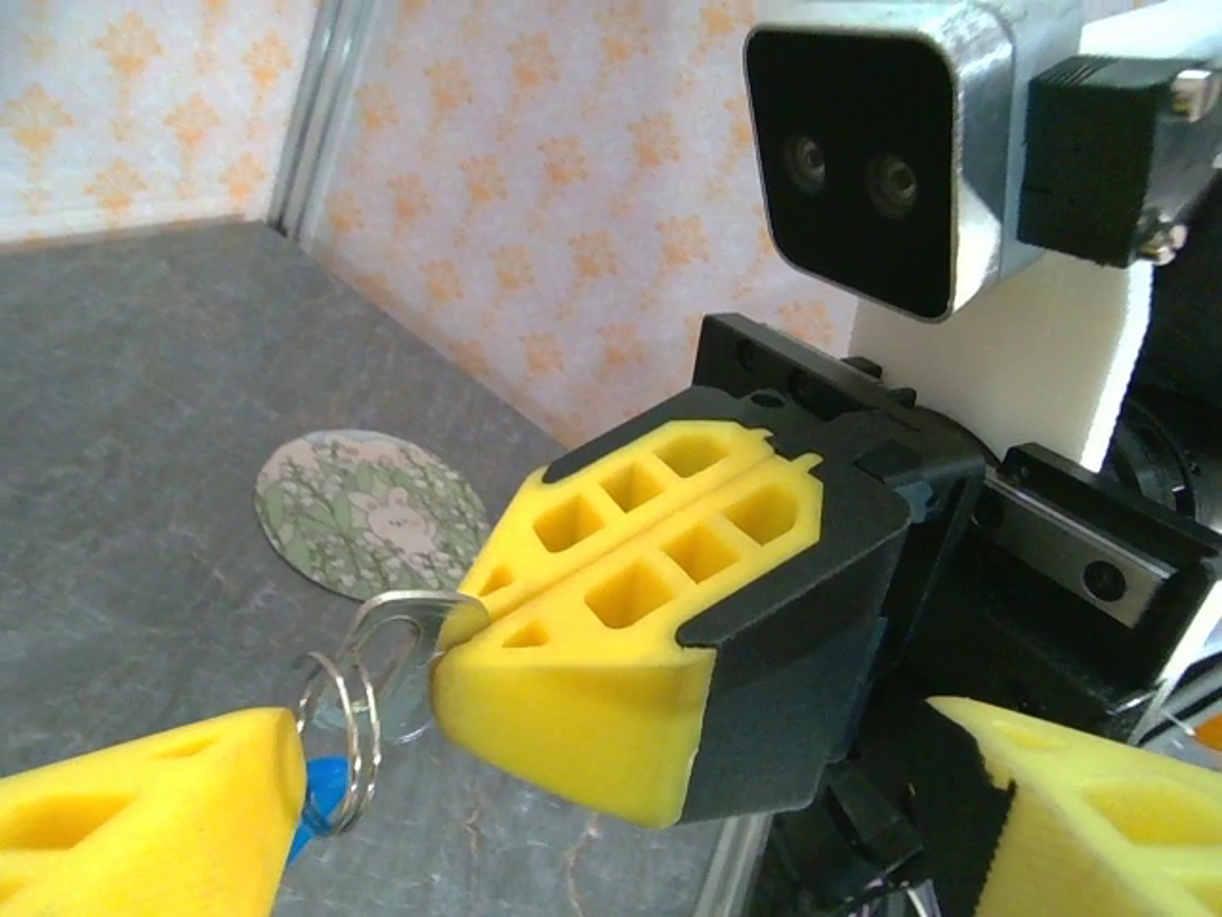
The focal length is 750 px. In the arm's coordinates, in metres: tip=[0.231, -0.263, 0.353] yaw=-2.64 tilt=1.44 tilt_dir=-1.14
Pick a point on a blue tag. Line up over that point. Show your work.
Blue tag: pixel (325, 772)
Going straight down, the gripper lands at: (554, 804)
Error right in the picture ≈ -0.030 m
Error up in the picture ≈ -0.001 m
Picture right, in the arm's axes = (cos(yaw), sin(yaw)) = (cos(-2.64), sin(-2.64)) = (-0.877, -0.481)
Picture up, in the arm's axes = (-sin(yaw), cos(yaw)) = (0.481, -0.877)
Move = error right × picture right + error up × picture up = -0.030 × (-0.877, -0.481) + (-0.001) × (0.481, -0.877) = (0.026, 0.015) m
Target = tip + move = (0.231, -0.263) + (0.026, 0.015) = (0.257, -0.248) m
Distance to move = √(0.026² + 0.015²) = 0.030 m
Lined up already (within 0.02 m)? 0.030 ≥ 0.02, so no
